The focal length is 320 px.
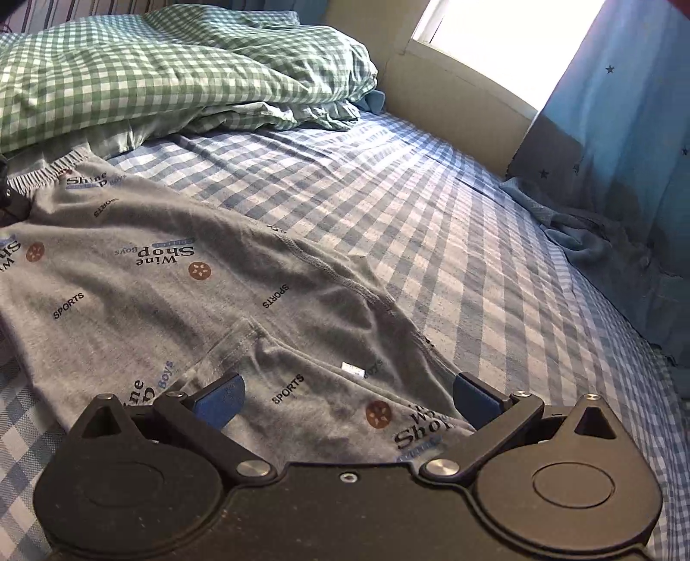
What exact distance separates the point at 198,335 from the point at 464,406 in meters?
0.152

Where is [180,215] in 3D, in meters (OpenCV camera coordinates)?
(-0.129, -0.062, 0.217)

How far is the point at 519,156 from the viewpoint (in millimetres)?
845

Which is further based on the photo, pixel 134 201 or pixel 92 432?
pixel 134 201

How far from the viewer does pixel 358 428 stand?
16.7 cm

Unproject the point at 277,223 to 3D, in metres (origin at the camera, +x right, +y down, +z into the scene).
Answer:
(-0.069, -0.070, 0.297)

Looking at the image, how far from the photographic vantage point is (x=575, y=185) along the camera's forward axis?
2.824 feet

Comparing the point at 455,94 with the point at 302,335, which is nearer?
the point at 302,335

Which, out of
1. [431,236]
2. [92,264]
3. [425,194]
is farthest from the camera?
[425,194]

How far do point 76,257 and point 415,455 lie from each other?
25.7cm

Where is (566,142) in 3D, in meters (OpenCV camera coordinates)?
(0.723, -0.517, 0.801)

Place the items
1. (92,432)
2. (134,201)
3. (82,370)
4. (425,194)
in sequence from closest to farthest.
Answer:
(92,432) → (82,370) → (134,201) → (425,194)

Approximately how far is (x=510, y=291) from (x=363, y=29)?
3.286ft

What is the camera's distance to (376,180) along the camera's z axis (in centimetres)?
46.0

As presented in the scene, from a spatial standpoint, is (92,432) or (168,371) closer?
(92,432)

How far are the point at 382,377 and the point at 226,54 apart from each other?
1.551 ft

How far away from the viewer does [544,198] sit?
2.813ft

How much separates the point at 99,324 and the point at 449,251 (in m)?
0.371

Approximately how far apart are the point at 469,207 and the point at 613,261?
22.65 inches

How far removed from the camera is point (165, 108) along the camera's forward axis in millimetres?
286

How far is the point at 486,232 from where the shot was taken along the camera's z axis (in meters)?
0.501

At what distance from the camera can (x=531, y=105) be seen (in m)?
0.783

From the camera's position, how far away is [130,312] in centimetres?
16.6
